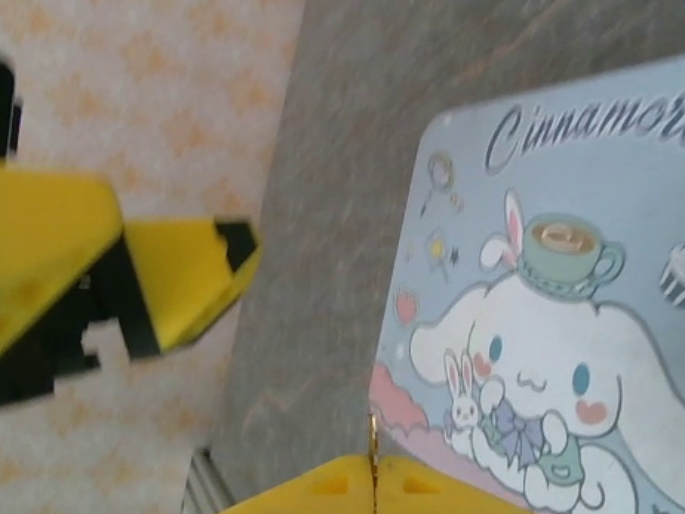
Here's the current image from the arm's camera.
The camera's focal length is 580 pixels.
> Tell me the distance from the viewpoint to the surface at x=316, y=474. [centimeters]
The distance from the camera to the surface at x=316, y=474 is 8.2 centimeters.
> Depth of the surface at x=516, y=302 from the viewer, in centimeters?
In this image, the depth of the surface at x=516, y=302 is roughly 17.1 centimeters.
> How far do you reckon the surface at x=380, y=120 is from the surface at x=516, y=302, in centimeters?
The actual distance between the surface at x=380, y=120 and the surface at x=516, y=302 is close to 30.5 centimeters.
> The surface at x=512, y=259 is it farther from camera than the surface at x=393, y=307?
No
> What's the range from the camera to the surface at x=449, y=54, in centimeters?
Along the camera's viewing axis, the surface at x=449, y=54 is 37.7 centimeters out.
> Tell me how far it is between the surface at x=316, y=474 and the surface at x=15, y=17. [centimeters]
The actual distance between the surface at x=316, y=474 and the surface at x=15, y=17 is close to 71.8 centimeters.
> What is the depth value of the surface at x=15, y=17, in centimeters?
The range from the camera to the surface at x=15, y=17 is 64.2 centimeters.
